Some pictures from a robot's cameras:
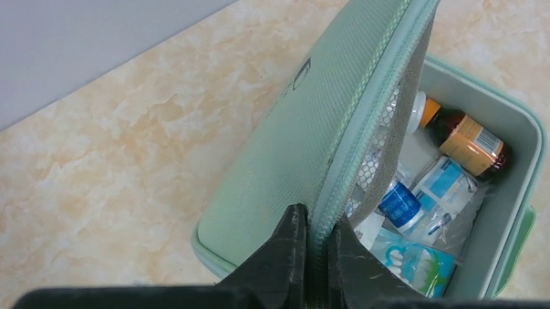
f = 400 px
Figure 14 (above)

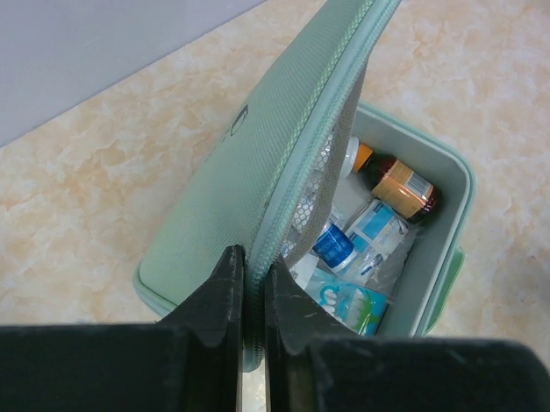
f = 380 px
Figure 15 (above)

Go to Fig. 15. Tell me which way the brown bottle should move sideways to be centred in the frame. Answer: left
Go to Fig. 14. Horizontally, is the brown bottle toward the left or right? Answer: right
